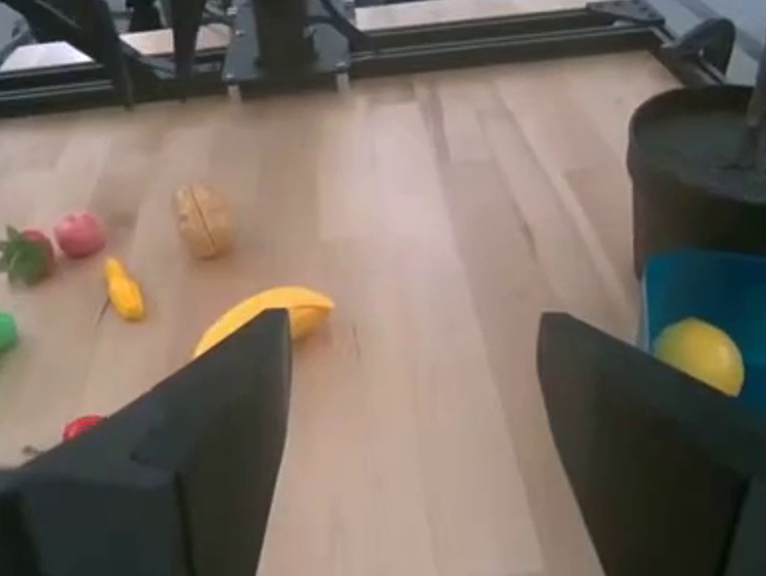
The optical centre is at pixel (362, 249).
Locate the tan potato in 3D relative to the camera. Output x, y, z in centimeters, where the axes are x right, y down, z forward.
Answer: (-10.4, -1.7, 43.8)
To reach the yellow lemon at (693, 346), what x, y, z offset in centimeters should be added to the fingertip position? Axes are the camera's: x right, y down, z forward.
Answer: (15.2, 3.1, 20.1)
